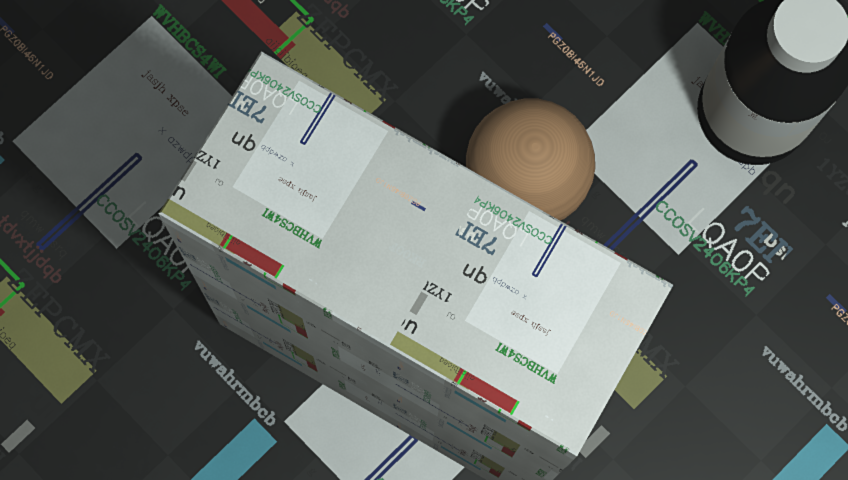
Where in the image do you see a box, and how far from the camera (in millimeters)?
(406, 278), 586 millimeters

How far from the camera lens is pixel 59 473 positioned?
0.79 m

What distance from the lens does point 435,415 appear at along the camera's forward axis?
67.8cm

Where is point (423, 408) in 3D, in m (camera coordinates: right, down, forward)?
(0.000, 0.063, 0.679)

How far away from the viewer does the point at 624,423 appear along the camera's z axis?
0.79 meters

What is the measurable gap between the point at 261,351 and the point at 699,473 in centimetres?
20.0

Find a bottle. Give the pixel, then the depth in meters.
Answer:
[775,79], 0.731 meters

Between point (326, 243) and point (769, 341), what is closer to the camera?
point (326, 243)

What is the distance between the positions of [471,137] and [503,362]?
0.731ft

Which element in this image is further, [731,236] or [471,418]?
[731,236]

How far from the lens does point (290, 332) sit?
688mm

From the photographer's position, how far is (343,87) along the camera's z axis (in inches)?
32.50

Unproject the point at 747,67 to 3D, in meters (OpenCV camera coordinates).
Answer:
(0.132, -0.071, 0.738)

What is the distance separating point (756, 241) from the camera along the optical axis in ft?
2.67

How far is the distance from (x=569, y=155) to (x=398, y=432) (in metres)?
0.14

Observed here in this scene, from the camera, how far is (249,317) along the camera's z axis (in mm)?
716

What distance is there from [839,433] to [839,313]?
54 millimetres

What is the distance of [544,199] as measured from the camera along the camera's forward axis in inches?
30.20

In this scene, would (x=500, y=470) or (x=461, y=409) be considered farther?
(x=500, y=470)
